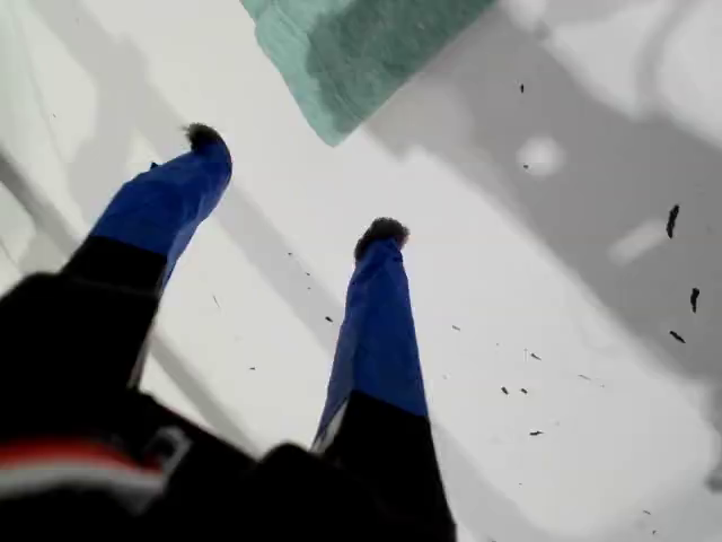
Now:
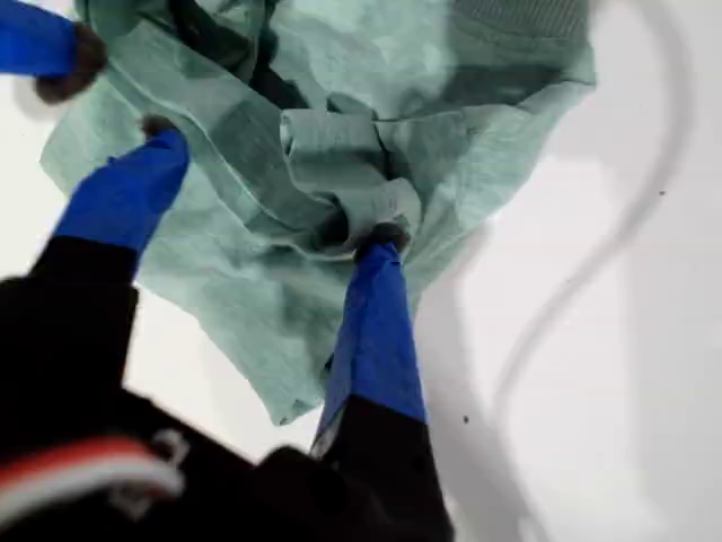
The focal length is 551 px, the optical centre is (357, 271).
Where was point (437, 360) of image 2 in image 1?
out of view
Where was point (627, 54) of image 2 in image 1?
out of view
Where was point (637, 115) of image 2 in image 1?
out of view
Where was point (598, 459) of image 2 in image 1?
out of view
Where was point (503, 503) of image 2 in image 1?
out of view
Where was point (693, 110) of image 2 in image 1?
out of view
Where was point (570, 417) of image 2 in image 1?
out of view
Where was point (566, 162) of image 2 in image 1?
out of view
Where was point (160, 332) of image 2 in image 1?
out of view
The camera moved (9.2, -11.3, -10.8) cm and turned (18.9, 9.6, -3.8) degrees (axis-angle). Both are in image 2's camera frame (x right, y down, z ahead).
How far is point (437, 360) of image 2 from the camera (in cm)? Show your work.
In image 1: out of view, so can't triangulate
Depth ≈ 22.8 cm
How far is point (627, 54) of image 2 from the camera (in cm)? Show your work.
In image 1: out of view, so can't triangulate
Depth ≈ 17.7 cm
